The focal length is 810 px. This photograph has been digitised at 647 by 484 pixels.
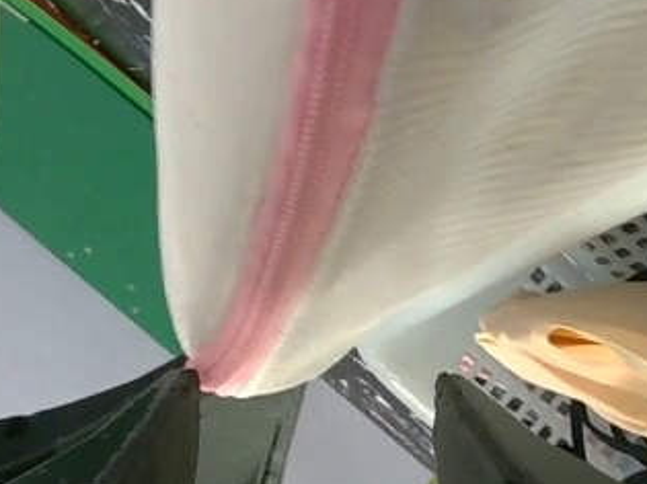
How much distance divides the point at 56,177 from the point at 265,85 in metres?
0.627

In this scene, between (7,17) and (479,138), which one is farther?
(7,17)

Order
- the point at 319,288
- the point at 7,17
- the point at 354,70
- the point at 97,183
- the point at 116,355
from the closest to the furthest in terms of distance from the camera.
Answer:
the point at 354,70
the point at 319,288
the point at 7,17
the point at 97,183
the point at 116,355

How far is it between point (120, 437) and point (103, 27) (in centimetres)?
48.0

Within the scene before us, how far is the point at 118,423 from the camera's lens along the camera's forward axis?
0.381ft

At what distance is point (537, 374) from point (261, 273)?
0.484ft

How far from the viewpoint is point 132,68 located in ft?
1.840

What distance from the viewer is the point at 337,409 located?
2.730 feet

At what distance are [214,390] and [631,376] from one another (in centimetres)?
12.2

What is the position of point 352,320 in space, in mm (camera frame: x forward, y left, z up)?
(156, -6, -15)

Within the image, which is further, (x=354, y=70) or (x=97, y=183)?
(x=97, y=183)

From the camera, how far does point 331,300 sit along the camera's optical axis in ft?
0.474

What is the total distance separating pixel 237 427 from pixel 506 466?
0.293 ft

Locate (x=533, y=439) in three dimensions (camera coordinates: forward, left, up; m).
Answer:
(0.108, -0.028, -0.027)

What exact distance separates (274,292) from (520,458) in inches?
2.09

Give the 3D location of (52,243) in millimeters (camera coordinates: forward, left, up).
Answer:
(787, 265, -1)

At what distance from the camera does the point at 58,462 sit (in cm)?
10.0

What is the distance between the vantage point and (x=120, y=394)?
0.635ft

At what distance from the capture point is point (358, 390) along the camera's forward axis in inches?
30.91

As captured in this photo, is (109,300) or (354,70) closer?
(354,70)

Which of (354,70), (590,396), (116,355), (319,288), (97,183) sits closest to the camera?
(354,70)

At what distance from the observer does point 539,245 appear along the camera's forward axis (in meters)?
0.216

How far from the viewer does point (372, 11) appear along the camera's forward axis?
111 mm
